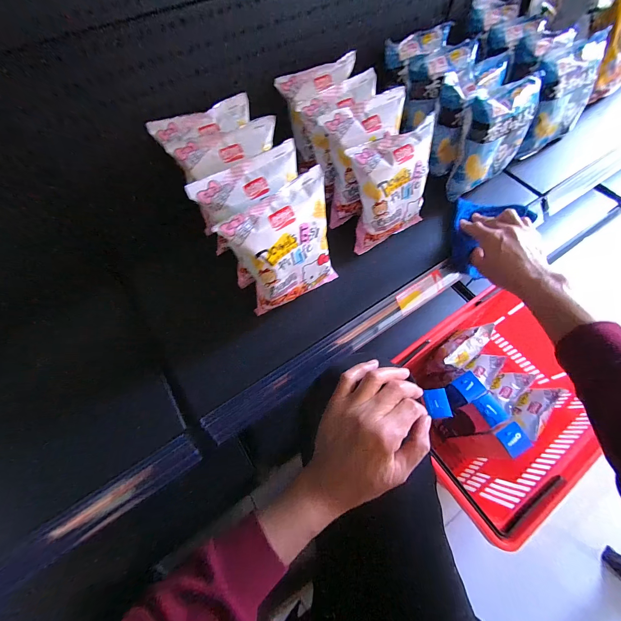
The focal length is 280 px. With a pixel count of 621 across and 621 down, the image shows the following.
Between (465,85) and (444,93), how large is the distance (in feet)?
0.10

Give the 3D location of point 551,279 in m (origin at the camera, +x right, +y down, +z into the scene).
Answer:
(0.304, -0.039, 0.353)

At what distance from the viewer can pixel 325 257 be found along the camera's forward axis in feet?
1.26

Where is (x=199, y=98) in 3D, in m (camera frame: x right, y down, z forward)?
(-0.156, -0.298, 0.393)

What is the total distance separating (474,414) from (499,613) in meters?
0.40

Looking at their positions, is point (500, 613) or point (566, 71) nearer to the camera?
point (566, 71)

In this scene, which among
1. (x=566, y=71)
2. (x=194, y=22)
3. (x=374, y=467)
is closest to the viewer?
(x=374, y=467)

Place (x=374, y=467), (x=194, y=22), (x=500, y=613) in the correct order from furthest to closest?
(x=500, y=613) → (x=194, y=22) → (x=374, y=467)

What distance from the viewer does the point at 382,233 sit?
1.456ft

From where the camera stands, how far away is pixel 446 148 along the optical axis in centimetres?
48.3

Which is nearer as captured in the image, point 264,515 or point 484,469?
point 264,515

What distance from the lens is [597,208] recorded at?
94.8 centimetres

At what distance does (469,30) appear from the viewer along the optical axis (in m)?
0.53

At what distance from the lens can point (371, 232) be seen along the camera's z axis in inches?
17.41

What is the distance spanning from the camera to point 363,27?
0.44 m

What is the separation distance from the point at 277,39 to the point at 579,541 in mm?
1160

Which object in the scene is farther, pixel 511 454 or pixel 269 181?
pixel 511 454

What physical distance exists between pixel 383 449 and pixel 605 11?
34.88 inches

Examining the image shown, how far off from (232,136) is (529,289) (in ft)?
1.44

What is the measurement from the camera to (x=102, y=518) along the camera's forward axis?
1.083ft

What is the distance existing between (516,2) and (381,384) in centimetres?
77.0

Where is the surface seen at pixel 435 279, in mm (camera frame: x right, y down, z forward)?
(207, -52, 463)

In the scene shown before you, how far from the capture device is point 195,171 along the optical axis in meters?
0.36
